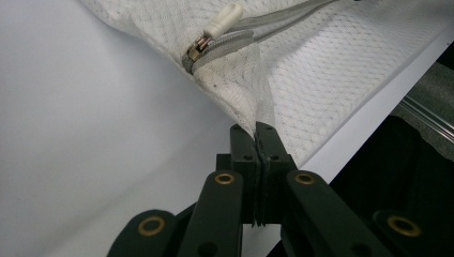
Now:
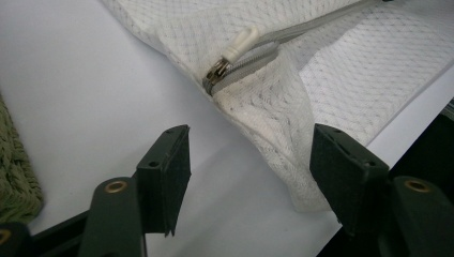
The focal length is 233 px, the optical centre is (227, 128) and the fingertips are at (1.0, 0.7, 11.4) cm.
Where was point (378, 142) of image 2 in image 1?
[330, 145]
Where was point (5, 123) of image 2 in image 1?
out of view
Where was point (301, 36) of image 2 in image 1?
[268, 39]
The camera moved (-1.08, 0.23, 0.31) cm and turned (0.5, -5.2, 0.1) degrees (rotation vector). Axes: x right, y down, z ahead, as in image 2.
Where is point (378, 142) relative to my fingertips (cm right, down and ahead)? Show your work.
Match in image 1: (330, 145)
Lens distortion: small
With the camera's turn undone = (330, 145) rotated by (-0.5, 5.2, -0.1) degrees = (357, 148)
Shift in x = 357 - 378 = -21 px
Pixels from centre = 357 - 227 = 130 px
Depth = (focal length * move right - pixels from centre * move ahead) / shift = (233 * (-1.08) - 130 * 0.31) / (-21) = (-251.64 - 40.3) / (-21) = -291.94 / (-21) = 13.9 cm
Right of the camera = (x - centre x) * depth / focal length = (378 - 227) * 13.9 / 233 = 9.0 cm
Down from the camera = (y - centre y) * depth / focal length = (142 - 128) * 13.9 / 233 = 0.8 cm
From the fingertips = (right, down, depth) - fingertips = (9.0, 0.8, 13.9) - (1.0, 0.7, 11.4) = (8.0, 0.1, 2.5) cm
Is that point where the fingertips would close? no
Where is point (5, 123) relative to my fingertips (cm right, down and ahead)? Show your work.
Match in image 1: out of view, so can't triangulate
Depth ≈ 12.6 cm
Right of the camera = (x - centre x) * depth / focal length = (5 - 227) * 12.6 / 233 = -12.0 cm
Down from the camera = (y - centre y) * depth / focal length = (123 - 128) * 12.6 / 233 = -0.3 cm
From the fingertips = (right, down, depth) - fingertips = (-12.0, -0.3, 12.6) - (1.0, 0.7, 11.4) = (-13.0, -1.0, 1.2) cm
Is that point where the fingertips would close? no
